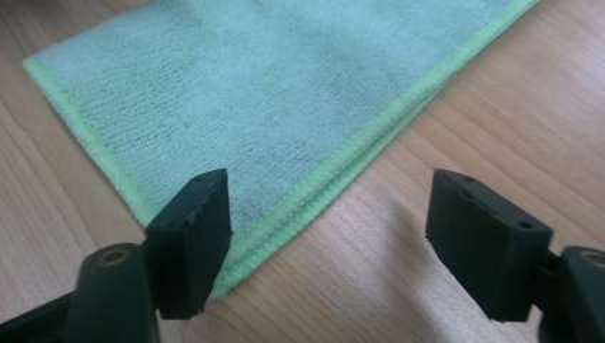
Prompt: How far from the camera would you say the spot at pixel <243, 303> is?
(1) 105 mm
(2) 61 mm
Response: 1

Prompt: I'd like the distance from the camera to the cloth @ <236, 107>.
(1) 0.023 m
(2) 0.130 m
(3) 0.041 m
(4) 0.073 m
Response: 2

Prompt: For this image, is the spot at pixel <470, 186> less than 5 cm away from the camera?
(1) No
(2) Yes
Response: 1

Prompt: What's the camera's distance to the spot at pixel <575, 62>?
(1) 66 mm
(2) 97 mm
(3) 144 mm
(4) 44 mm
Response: 3

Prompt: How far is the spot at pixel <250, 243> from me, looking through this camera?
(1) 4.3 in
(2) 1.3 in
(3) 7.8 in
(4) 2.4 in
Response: 1

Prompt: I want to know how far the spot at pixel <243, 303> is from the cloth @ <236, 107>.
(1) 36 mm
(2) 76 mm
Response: 2

